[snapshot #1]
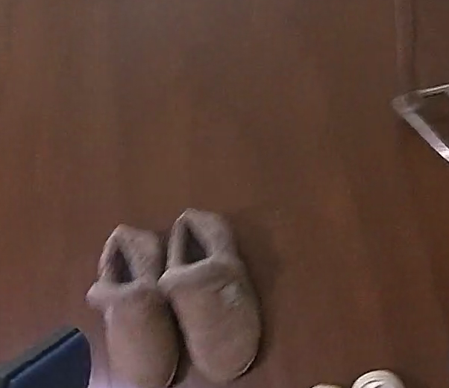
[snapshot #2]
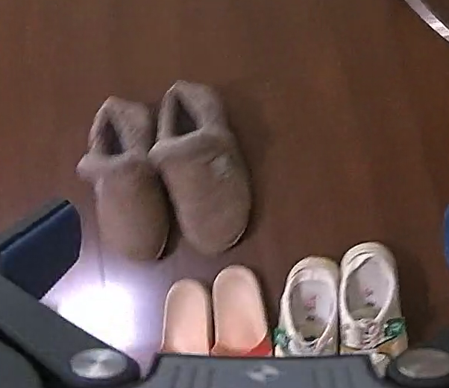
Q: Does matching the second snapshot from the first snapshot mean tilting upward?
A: no
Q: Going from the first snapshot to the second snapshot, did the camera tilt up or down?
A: down
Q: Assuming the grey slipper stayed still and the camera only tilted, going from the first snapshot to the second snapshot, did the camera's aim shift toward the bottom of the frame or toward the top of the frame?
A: toward the bottom of the frame
